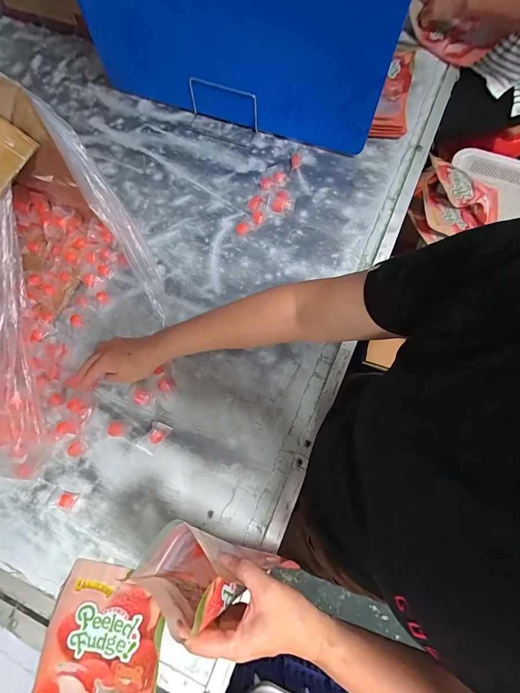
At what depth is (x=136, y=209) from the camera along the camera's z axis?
0.655 metres

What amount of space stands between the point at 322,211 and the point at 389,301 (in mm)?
414

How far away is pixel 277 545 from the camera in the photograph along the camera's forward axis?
18.93 inches

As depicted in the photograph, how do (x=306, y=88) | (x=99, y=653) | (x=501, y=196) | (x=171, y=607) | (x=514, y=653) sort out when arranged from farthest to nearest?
1. (x=501, y=196)
2. (x=306, y=88)
3. (x=99, y=653)
4. (x=171, y=607)
5. (x=514, y=653)

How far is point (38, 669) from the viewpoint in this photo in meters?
0.443

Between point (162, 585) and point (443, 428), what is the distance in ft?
1.016

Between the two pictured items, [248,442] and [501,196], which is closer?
[248,442]

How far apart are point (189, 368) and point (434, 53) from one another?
3.112 ft

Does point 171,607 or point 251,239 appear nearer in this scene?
point 171,607

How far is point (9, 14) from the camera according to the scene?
794 mm

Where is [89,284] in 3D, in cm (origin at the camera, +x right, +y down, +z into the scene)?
(-31.9, -11.5, 60.2)

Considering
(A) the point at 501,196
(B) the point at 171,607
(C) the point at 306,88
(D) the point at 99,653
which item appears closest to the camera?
(B) the point at 171,607

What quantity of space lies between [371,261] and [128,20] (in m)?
0.644

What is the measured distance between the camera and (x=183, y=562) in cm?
36.8

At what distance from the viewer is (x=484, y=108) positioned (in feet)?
2.584

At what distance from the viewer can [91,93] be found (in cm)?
75.4

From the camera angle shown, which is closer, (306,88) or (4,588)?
(4,588)

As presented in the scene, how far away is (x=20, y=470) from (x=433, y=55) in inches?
48.42

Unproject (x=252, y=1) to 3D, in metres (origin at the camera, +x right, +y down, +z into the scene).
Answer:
(-0.010, -0.435, 0.405)

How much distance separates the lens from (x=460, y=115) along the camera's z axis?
776 millimetres

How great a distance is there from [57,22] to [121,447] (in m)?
1.018

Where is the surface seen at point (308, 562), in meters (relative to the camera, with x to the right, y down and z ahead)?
(0.082, 0.370, 0.549)

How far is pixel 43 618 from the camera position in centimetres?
46.5
